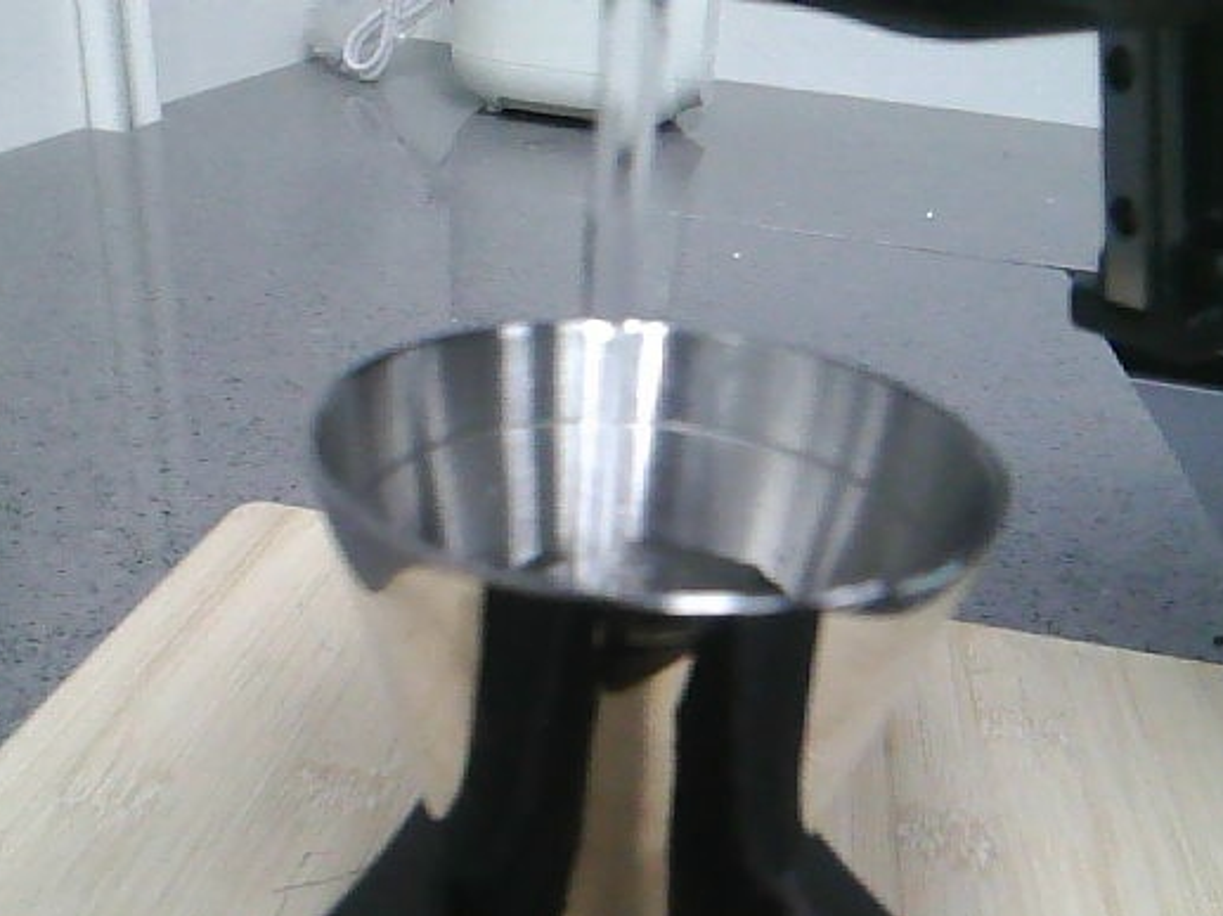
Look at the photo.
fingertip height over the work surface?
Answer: I'd estimate 101 mm.
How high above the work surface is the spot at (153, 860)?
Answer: Its height is 18 mm.
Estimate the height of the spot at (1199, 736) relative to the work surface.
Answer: Its height is 21 mm.
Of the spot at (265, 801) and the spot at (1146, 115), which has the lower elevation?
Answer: It's the spot at (265, 801).
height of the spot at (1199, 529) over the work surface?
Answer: It's 0 mm up.
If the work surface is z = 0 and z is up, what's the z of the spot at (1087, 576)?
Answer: It's 0 mm up.
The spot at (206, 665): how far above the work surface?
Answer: It's 18 mm up.
